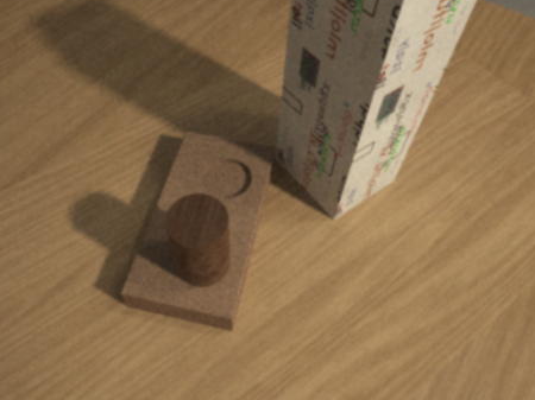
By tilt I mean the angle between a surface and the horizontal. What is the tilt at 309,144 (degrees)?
Approx. 90°.
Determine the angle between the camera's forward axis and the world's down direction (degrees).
Approx. 34°.
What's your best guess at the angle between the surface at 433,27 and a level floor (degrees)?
Approx. 90°.
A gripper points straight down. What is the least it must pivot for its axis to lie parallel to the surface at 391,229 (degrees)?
Approx. 90°.
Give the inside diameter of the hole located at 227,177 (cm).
Approx. 3 cm.
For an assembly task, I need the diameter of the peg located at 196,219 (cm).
Approx. 3 cm.
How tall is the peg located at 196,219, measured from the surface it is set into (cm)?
Approx. 4 cm.
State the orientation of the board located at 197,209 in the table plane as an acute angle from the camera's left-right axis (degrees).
Approx. 79°.
